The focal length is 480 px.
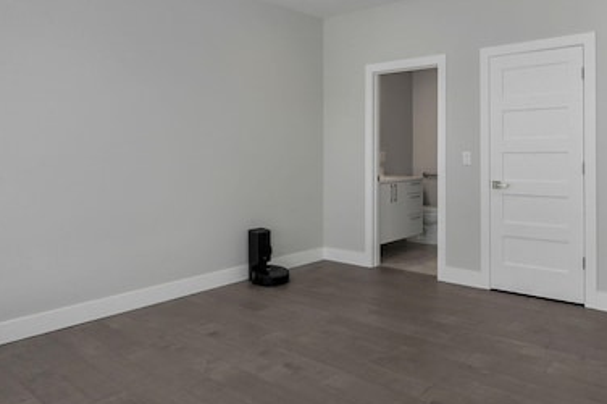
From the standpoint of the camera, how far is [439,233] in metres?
4.47

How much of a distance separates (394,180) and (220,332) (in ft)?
9.34

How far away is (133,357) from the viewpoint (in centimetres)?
314

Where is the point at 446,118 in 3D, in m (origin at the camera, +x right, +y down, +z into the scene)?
(1.35, -0.78, 4.34)

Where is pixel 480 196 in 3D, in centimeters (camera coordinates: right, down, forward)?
(159, -5, 415)

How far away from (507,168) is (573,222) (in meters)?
0.68

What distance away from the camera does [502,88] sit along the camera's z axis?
3.91 m

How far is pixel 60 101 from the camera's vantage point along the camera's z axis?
11.8 ft

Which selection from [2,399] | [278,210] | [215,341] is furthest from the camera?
[278,210]

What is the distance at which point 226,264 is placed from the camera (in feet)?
15.3

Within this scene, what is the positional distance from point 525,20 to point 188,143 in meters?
3.06

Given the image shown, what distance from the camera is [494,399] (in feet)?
7.72

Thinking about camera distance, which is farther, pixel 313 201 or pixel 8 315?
pixel 313 201

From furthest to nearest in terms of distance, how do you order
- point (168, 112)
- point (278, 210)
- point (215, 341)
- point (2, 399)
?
point (278, 210), point (168, 112), point (215, 341), point (2, 399)

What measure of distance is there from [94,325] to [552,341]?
3.14m

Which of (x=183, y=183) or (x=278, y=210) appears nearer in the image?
(x=183, y=183)

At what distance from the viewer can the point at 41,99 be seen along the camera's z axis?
350 centimetres

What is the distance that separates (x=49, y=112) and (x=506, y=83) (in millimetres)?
3506

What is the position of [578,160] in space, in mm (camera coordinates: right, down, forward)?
(2172, -322, 3534)

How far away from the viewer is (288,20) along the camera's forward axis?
500 cm

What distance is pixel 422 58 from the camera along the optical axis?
447 centimetres

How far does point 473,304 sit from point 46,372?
2.88 m

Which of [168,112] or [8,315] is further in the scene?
[168,112]
